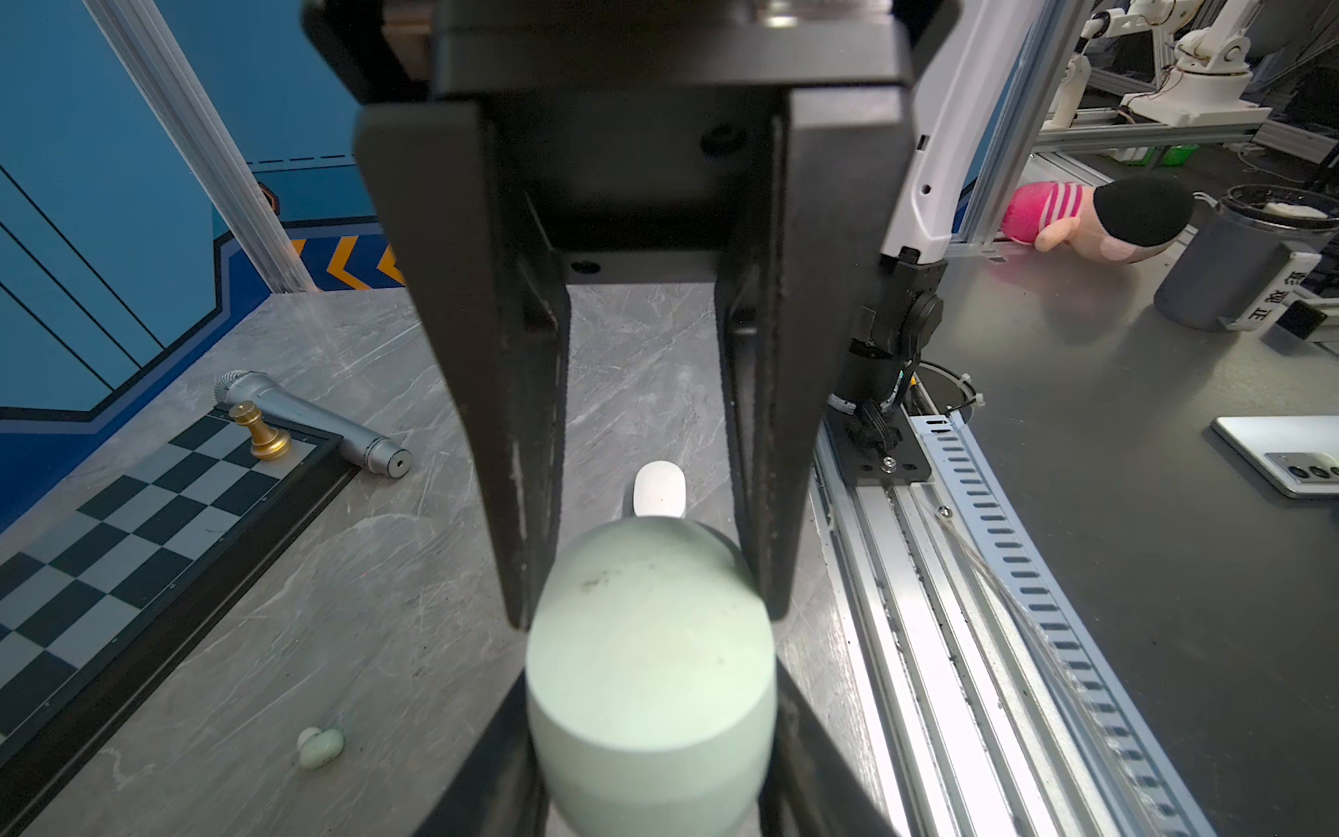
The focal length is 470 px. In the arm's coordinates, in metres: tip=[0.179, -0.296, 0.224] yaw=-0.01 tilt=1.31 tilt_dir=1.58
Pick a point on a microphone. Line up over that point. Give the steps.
Microphone: at (365, 446)
Where the gripper would land: (648, 680)
Error right in the picture ≈ -0.264 m
Error up in the picture ≈ 0.254 m
Picture right, in the arm's axes = (cos(yaw), sin(yaw)) = (cos(-0.01), sin(-0.01)) = (1.000, -0.010)
Picture up, in the arm's axes = (-sin(yaw), cos(yaw)) = (0.010, 1.000)
Move = error right × picture right + error up × picture up = -0.264 × (1.000, -0.010) + 0.254 × (0.010, 1.000) = (-0.261, 0.257) m
New position = tip + move = (0.179, -0.296) + (-0.261, 0.257) = (-0.082, -0.039) m
Length of the move = √((-0.261)² + 0.257²) = 0.366 m
Lined up already (within 0.02 m)? 0.366 ≥ 0.02, so no
